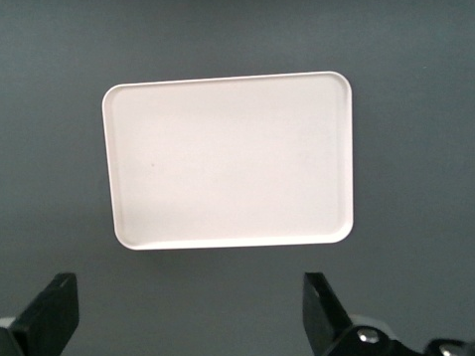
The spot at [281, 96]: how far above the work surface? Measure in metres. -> 0.000
